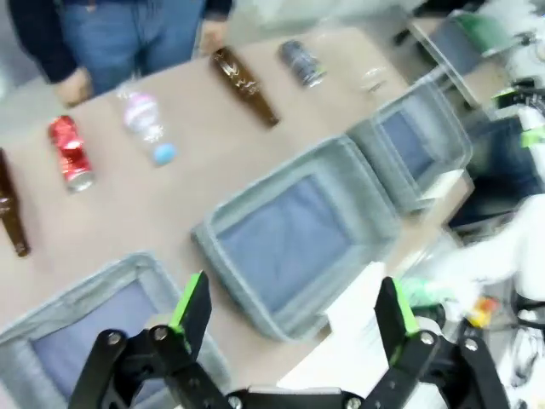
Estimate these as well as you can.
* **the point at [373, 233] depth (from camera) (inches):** 21.5
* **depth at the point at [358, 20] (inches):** 92.2
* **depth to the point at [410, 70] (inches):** 92.0
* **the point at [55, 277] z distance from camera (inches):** 15.2
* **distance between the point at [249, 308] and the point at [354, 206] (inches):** 10.7
